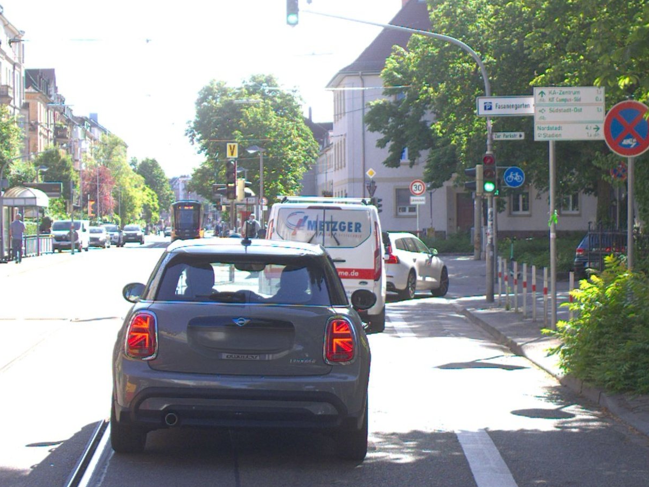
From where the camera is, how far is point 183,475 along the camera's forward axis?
11353 millimetres

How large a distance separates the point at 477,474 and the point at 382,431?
2.36 meters

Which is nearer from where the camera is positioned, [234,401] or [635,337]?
[234,401]

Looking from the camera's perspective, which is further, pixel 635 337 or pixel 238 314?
pixel 635 337

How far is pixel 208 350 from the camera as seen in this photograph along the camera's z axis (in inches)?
443

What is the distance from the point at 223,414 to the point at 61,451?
1483mm

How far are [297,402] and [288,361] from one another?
0.27 meters

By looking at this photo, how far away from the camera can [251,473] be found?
37.6 feet

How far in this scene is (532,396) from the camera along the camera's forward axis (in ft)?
58.1

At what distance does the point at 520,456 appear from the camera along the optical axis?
13.0 meters

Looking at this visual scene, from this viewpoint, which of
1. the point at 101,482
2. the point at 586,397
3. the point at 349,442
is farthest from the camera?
the point at 586,397

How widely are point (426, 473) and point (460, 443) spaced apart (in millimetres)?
1908

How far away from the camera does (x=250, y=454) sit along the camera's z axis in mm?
12311

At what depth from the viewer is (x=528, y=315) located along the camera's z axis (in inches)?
1224

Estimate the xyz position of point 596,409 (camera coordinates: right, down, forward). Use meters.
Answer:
(2.47, 1.50, 16.77)

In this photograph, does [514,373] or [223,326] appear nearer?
[223,326]

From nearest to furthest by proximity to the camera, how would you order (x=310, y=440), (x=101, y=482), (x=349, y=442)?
(x=101, y=482) → (x=349, y=442) → (x=310, y=440)

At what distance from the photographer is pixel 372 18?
38.1 m

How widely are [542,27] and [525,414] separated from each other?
4068 centimetres

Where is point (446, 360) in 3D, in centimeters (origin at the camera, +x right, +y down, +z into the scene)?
(151, 143, 2279)

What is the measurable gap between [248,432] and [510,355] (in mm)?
12714

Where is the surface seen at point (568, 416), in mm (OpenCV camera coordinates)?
(2134, 1499, 16174)

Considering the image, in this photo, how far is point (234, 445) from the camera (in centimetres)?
1286
